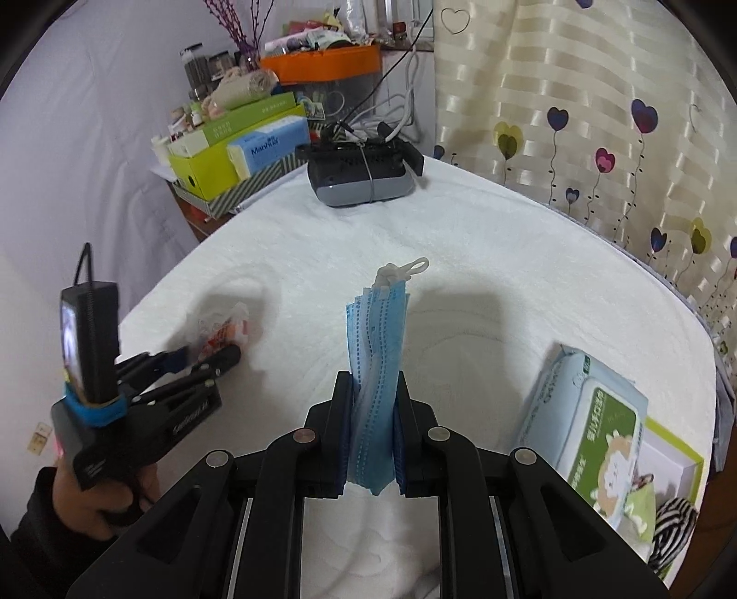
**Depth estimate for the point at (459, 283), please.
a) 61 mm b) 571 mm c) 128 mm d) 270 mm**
d

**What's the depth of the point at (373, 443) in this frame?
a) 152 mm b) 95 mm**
b

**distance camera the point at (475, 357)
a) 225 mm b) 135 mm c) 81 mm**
a

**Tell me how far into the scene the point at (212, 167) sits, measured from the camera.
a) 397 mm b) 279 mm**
a

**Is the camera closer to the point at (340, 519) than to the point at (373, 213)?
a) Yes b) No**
a

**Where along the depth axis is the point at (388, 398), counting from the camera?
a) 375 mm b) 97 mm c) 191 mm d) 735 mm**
b

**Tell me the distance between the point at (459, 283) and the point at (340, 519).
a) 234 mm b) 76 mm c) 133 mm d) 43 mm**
a

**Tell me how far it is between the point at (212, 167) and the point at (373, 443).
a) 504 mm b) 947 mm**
a

